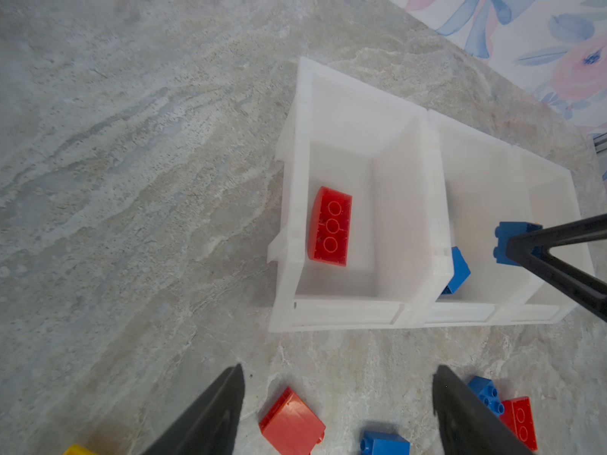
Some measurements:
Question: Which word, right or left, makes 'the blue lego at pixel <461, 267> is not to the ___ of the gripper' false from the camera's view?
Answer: right

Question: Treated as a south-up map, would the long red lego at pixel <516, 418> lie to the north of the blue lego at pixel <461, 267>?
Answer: yes

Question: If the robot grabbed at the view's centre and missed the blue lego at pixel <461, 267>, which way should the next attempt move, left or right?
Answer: right

